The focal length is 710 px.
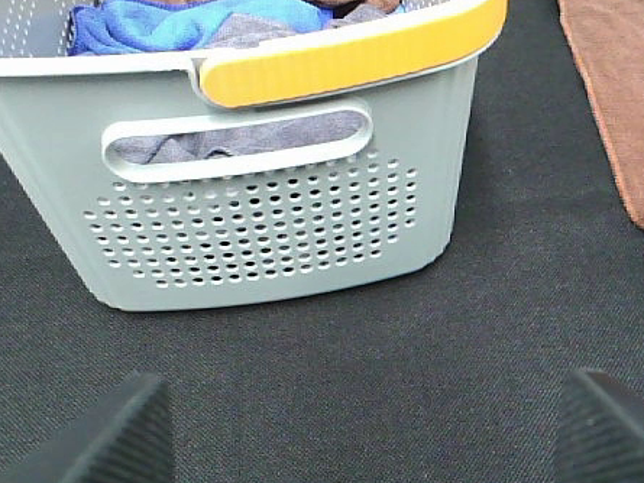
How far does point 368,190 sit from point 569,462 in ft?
0.844

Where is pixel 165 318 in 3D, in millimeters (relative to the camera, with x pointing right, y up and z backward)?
(-94, -47, -437)

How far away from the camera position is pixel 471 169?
0.500m

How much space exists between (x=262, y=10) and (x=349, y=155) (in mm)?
206

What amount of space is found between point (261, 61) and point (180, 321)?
205 mm

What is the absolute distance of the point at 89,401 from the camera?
0.404 m

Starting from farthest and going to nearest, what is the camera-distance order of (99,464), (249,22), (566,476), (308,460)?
(249,22)
(308,460)
(566,476)
(99,464)

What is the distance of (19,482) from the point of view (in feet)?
0.280

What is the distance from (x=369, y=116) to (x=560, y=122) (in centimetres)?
26.2

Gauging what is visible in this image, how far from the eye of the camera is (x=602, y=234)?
0.453m

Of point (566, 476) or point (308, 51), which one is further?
point (308, 51)

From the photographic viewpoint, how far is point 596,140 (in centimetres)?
51.0

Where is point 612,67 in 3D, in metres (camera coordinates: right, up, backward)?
(0.232, 0.139, -0.561)

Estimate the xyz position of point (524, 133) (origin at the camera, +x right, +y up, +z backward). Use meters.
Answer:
(0.149, 0.080, -0.520)

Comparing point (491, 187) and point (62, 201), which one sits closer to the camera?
point (62, 201)

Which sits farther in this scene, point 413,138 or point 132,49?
point 132,49

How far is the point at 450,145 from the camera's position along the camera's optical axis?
35.7cm

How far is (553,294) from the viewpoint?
0.427 metres

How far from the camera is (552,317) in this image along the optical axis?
1.365 feet

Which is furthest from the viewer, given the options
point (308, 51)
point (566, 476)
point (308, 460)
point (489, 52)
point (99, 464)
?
point (489, 52)

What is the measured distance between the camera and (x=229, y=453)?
37.8 cm

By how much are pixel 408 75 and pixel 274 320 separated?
19.0 cm

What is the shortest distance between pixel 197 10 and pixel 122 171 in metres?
0.220
